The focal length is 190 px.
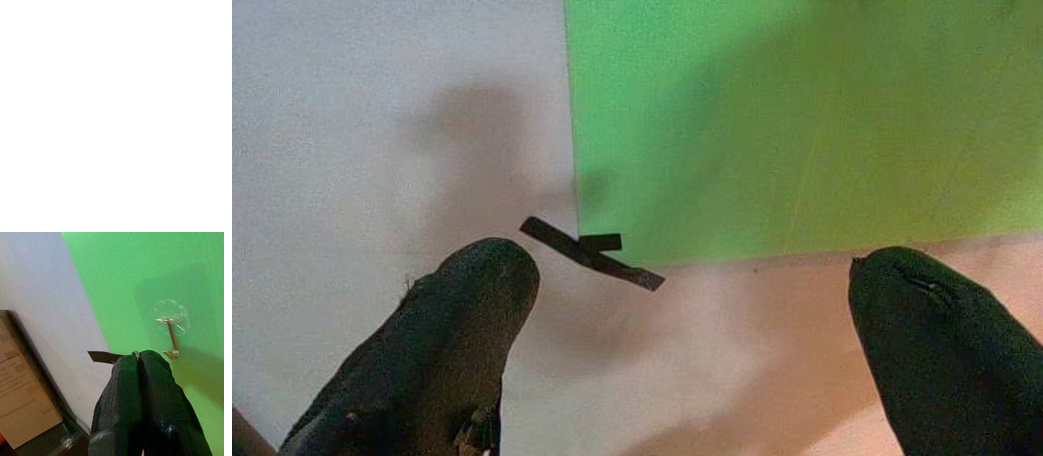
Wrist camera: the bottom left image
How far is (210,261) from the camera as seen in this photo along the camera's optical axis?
0.076 metres

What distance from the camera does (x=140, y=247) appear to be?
101 mm

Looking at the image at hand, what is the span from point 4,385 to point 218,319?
1.983ft

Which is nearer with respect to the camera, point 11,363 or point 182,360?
point 182,360

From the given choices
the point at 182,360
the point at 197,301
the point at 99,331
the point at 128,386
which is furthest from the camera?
the point at 99,331

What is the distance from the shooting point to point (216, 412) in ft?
0.365

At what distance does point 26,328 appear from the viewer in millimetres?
547

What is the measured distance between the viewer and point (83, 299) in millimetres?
192

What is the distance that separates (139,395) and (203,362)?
0.056 metres

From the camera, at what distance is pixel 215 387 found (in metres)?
0.104

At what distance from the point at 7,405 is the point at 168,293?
611 mm

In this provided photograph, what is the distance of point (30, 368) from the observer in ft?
1.858

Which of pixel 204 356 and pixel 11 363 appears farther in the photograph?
pixel 11 363

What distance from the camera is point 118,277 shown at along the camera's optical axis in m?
0.127

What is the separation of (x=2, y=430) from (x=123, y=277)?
0.639 meters

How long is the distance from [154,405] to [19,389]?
0.591m

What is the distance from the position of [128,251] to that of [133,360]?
0.211ft

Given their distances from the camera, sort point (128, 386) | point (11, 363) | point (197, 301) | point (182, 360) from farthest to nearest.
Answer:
point (11, 363) → point (182, 360) → point (197, 301) → point (128, 386)

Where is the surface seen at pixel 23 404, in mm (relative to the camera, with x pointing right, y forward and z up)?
(-263, 578, -180)

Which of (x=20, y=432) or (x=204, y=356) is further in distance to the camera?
(x=20, y=432)

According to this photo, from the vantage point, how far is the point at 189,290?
90 millimetres

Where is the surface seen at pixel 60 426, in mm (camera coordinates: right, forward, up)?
(-167, 624, -267)

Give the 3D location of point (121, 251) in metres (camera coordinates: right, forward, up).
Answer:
(0.006, 0.113, 0.056)
